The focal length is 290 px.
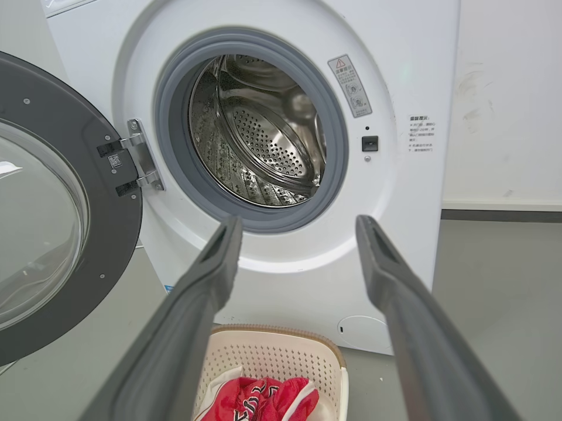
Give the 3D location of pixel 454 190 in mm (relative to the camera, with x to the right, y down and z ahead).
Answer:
(582, -68, 948)

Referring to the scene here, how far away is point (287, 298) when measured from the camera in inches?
23.89

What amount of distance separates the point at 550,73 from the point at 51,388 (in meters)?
1.516

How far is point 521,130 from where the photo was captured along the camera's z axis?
80.0 centimetres

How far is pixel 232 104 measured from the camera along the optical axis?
848 millimetres

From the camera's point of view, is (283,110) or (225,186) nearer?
(225,186)

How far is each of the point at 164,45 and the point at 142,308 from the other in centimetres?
76.0

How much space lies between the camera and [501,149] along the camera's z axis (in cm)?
84.2

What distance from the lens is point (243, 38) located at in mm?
389

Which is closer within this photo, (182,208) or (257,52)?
(257,52)

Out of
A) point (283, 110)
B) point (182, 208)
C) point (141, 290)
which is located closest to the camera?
point (182, 208)

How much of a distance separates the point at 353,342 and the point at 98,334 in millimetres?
720

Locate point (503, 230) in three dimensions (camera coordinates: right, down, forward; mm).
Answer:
(731, 67, 913)

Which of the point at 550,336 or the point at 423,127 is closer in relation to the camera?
the point at 423,127

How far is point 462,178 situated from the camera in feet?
3.029

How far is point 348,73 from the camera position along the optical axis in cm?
36.9

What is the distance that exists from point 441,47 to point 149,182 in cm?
52.0

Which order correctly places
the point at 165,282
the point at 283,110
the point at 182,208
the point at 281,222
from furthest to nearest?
the point at 283,110 > the point at 165,282 > the point at 182,208 > the point at 281,222

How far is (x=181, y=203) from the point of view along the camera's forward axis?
0.596 metres

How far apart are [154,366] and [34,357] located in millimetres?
1052

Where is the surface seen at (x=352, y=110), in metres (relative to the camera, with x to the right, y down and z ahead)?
(0.096, -0.137, 0.392)

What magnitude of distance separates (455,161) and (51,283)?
3.455 ft

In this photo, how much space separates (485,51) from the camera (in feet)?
2.431
